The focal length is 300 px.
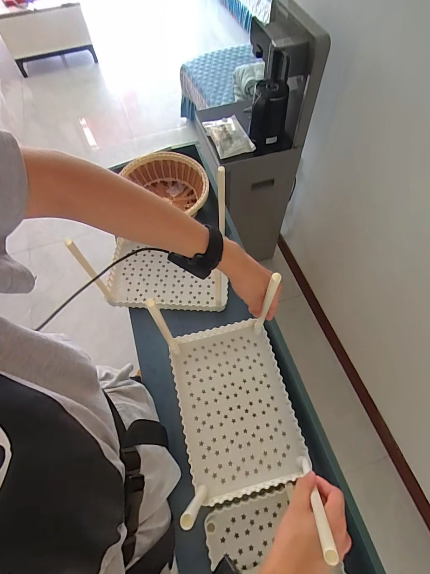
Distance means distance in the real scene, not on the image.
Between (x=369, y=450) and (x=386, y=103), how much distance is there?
1392 mm

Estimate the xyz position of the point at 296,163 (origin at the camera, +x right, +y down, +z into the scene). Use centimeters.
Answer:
(31.3, -47.1, 113.7)

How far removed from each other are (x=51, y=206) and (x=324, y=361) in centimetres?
154.1

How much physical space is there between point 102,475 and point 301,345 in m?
1.501

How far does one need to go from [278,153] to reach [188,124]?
1622 millimetres

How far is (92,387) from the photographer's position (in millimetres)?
367

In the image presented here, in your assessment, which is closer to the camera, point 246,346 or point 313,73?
point 246,346

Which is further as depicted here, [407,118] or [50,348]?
[407,118]

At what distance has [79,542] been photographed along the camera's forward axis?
251 millimetres

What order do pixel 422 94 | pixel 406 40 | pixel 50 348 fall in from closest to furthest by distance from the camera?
pixel 50 348 < pixel 406 40 < pixel 422 94

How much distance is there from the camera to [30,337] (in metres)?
0.301

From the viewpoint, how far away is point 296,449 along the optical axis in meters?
0.528

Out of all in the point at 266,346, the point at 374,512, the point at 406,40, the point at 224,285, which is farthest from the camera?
the point at 374,512

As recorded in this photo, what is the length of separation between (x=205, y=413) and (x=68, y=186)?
45.3cm

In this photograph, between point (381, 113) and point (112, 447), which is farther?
point (381, 113)

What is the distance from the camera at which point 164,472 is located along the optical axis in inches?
16.85

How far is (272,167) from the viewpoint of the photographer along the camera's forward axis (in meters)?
1.122

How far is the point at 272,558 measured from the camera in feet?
1.046

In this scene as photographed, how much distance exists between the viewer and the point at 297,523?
344 mm

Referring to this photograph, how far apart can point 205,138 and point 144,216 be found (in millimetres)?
939

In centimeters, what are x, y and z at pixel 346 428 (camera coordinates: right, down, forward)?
(61.2, 65.5, 137.8)

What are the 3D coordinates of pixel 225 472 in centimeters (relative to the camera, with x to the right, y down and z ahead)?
(1.7, 32.2, 51.8)

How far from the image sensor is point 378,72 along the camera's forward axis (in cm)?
97.8
